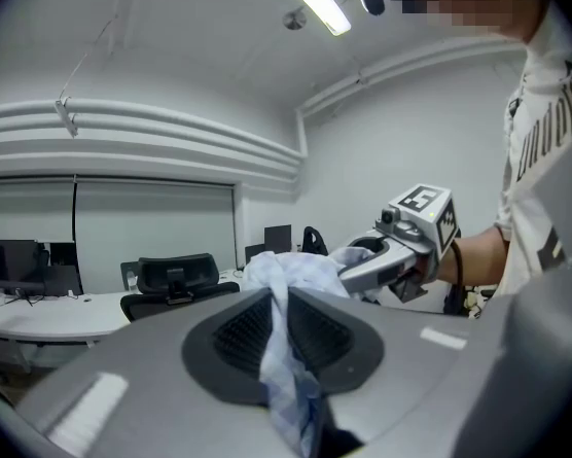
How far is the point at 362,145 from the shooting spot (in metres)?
1.668

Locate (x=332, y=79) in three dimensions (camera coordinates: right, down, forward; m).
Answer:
(0.671, -1.955, 1.500)

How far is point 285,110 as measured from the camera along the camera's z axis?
2.168 metres

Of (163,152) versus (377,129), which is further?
(377,129)

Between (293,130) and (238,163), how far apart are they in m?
1.345

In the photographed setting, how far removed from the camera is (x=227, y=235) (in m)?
1.823

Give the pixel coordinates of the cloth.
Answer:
(286, 385)

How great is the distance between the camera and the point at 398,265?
6.18 inches

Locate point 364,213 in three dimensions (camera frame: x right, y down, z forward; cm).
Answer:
(94.4, -17.3, 176.4)

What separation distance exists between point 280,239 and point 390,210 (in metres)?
1.730

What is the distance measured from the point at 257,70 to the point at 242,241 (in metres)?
2.157

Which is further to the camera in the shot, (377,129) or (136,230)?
(377,129)

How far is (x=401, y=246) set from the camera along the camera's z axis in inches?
6.76

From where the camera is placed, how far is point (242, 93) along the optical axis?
5.165 ft

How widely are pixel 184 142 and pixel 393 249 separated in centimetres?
167.6

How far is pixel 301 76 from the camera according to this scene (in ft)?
4.815

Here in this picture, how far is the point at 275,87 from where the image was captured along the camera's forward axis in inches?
65.42

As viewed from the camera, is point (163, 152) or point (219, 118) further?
point (219, 118)
